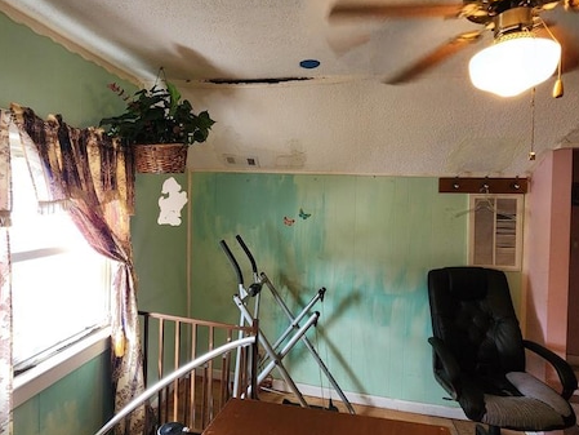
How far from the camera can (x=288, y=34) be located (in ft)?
5.48

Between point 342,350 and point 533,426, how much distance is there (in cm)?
133

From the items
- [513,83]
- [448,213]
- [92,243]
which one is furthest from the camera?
[448,213]

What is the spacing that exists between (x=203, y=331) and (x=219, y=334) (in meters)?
0.19

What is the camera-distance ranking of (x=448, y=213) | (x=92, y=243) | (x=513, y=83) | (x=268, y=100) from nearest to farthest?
1. (x=513, y=83)
2. (x=92, y=243)
3. (x=268, y=100)
4. (x=448, y=213)

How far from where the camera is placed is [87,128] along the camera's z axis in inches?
70.9

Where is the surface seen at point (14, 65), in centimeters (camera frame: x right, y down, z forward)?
(-113, -62, 147)

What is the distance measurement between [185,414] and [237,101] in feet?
7.25

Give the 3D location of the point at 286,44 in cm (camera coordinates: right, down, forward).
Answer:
(-2, -83, 179)

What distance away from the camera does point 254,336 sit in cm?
194

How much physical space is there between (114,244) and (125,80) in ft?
3.26

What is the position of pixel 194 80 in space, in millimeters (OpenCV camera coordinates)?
(-601, -856, 2313)

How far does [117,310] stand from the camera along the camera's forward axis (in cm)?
212

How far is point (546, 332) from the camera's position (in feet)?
8.77

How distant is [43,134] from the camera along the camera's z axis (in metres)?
1.51

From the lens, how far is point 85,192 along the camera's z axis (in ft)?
5.66

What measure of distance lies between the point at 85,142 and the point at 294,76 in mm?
1212

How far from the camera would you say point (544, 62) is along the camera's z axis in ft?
3.59

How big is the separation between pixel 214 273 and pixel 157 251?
2.19ft

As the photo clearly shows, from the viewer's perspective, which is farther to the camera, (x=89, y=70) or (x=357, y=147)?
(x=357, y=147)

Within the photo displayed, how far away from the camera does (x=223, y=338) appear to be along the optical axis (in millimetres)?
3326

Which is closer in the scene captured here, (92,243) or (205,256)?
(92,243)
